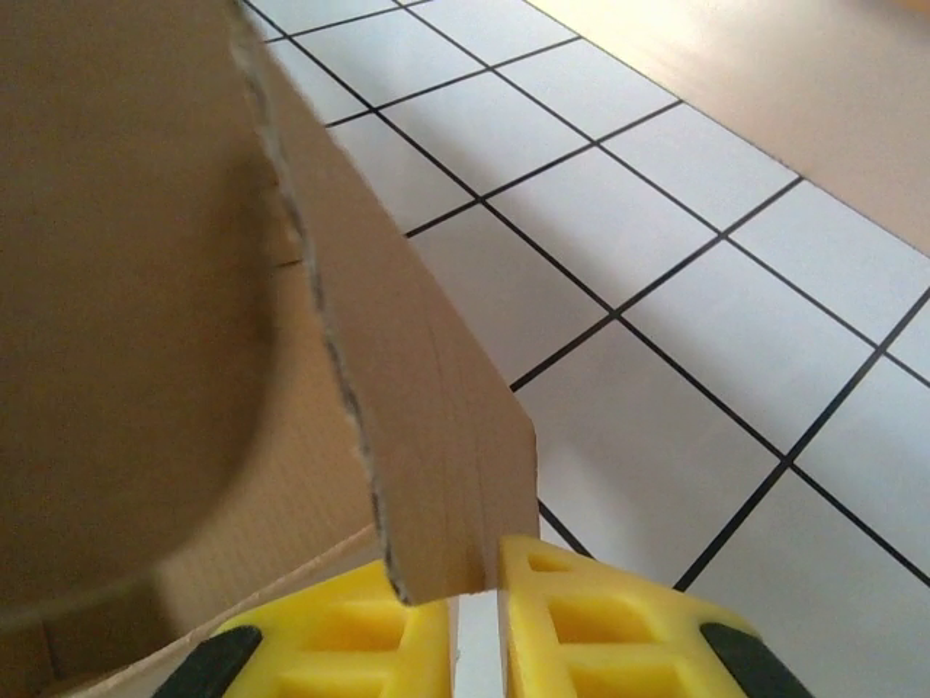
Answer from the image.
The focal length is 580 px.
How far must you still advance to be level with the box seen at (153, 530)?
About 0.074m along the axis.
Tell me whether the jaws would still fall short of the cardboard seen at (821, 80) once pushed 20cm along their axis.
Yes.
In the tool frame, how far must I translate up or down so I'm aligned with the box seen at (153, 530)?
It's 0.063m down.
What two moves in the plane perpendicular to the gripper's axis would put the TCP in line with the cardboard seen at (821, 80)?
It's 0.210m to the right and 0.068m up.
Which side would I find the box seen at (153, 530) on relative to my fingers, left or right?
I'd say left.
